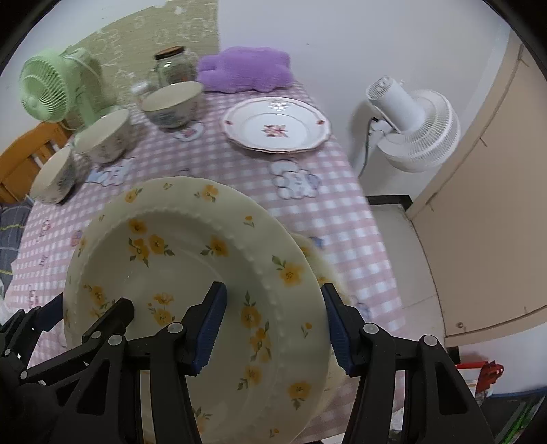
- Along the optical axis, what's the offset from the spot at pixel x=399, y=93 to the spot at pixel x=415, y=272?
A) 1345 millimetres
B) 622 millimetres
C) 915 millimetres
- B)
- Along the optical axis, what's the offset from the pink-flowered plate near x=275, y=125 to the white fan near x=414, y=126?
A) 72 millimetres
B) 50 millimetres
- A)
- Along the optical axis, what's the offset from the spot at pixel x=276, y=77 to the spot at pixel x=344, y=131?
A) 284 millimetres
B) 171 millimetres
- A)
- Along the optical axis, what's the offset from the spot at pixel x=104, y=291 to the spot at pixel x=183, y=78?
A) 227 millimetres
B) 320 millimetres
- A)
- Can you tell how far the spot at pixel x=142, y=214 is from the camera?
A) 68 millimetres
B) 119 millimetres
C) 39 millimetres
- B)
